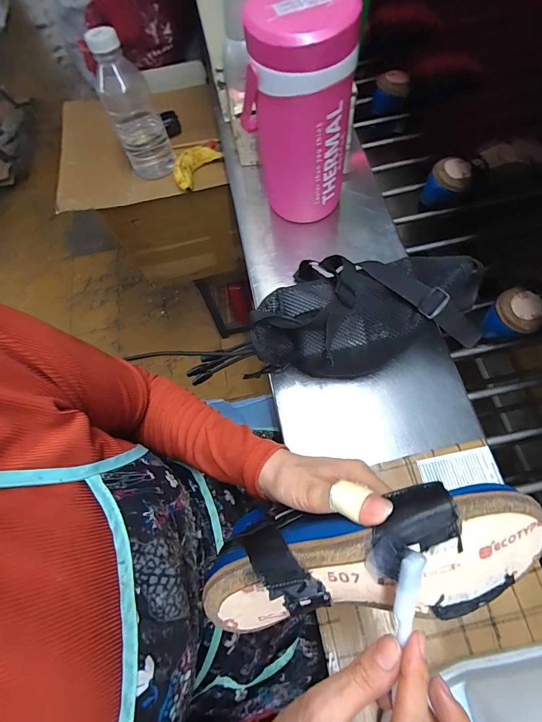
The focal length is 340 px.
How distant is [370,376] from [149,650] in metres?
0.338

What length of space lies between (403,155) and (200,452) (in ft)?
2.128

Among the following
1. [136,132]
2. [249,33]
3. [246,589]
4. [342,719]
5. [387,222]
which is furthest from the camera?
[136,132]

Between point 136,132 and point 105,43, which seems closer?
point 105,43

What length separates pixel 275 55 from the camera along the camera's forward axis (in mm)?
333

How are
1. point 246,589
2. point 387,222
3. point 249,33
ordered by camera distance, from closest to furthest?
point 246,589 < point 249,33 < point 387,222

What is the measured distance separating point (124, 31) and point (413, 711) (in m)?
1.093

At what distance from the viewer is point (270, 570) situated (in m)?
0.217

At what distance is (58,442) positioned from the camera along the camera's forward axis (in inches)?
8.02

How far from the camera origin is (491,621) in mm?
313

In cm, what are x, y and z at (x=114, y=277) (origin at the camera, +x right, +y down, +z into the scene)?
(-70.3, -37.6, 157.5)

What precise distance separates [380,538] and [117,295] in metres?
1.587

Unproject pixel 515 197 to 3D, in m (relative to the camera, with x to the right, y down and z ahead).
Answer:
(0.419, -0.278, 0.558)

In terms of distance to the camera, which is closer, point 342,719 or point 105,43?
point 342,719

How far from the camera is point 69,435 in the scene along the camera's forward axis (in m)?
0.210

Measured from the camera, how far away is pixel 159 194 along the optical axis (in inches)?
27.73

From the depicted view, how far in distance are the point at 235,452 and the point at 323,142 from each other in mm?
378

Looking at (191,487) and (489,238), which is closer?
(191,487)

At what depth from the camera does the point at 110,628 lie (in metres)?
0.181

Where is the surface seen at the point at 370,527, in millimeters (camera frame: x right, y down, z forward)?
(61, 100, 197)

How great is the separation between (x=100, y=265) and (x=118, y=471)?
1.624 metres

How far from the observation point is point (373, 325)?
37.1 cm

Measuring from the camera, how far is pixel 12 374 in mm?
192
